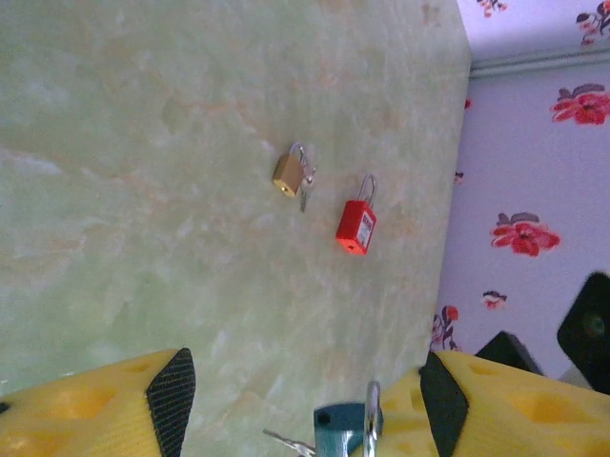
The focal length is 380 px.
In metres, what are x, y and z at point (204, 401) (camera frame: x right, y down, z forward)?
(-0.067, 0.116, 0.249)

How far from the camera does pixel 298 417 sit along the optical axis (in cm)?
35.0

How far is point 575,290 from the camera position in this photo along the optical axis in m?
0.670

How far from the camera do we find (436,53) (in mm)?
599

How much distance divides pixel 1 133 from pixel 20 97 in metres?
0.017

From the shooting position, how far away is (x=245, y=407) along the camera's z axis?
285 millimetres

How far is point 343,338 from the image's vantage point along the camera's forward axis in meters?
0.414

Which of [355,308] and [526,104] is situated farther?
[526,104]

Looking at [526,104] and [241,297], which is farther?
[526,104]

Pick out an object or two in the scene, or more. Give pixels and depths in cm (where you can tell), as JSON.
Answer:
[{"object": "table", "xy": [144, 143], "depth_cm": 19.8}, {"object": "brass padlock", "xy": [288, 175], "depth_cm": 28.9}, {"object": "key", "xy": [288, 444]}, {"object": "red padlock", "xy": [355, 229], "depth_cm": 37.2}]

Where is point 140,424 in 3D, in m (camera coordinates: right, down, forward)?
(-0.031, 0.037, 0.070)

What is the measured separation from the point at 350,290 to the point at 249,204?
193 mm

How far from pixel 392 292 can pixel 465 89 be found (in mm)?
513

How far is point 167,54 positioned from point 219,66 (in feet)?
0.126

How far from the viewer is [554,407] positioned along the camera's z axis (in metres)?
0.070

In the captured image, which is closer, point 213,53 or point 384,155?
point 213,53

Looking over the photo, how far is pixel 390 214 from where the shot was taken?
494mm

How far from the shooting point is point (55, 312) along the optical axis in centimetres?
16.9
